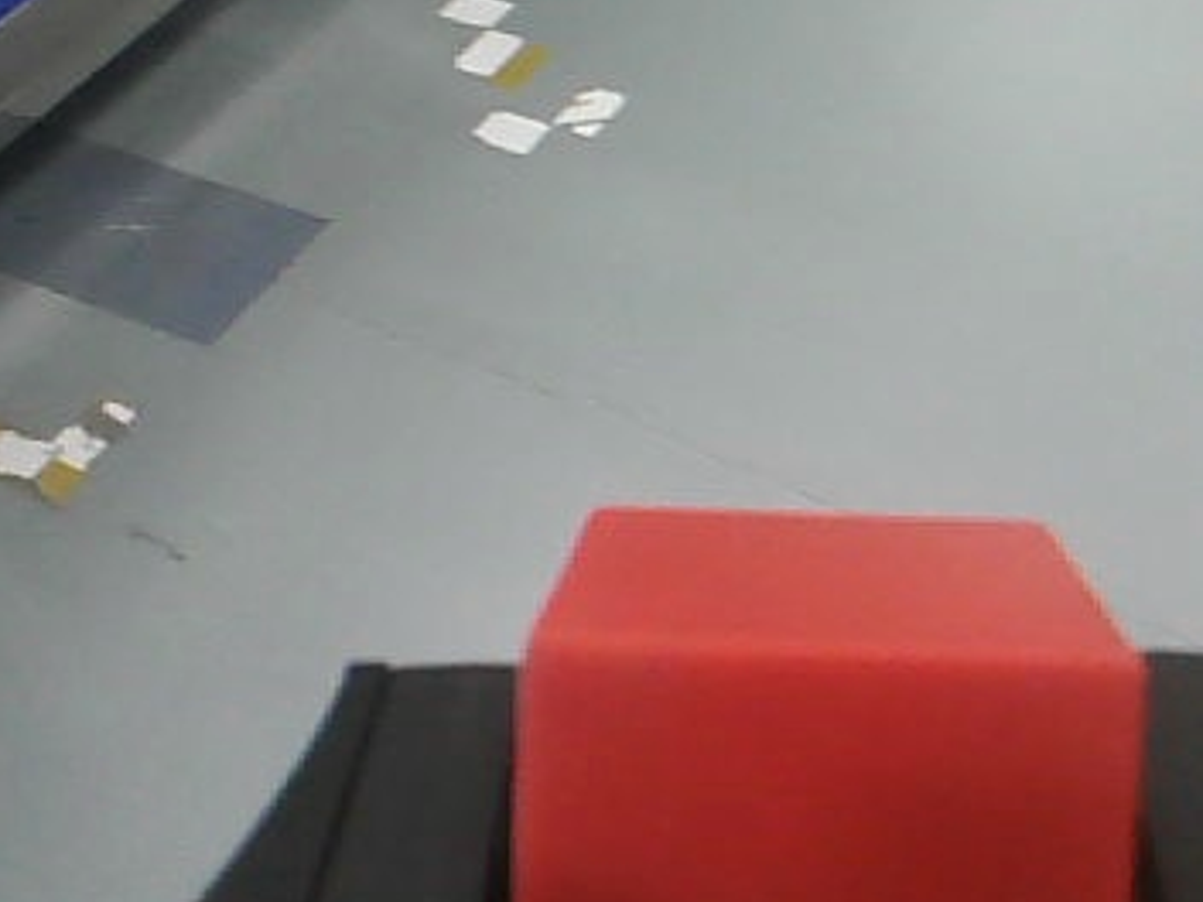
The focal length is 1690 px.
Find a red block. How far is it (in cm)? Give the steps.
Position in the image: (832, 746)
Edge pixels: (513, 848), (1131, 867)
Span in the image = sqrt((1131 - 513)^2 + (867 - 848)^2) = 618 px
Actual span ≈ 3.6 cm
Distance = focal length * actual span / span in the image = 1690 * 3.6 / 618 = 9.8 cm
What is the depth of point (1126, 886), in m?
0.101
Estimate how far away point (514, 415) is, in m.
1.393
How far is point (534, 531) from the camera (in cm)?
130.6
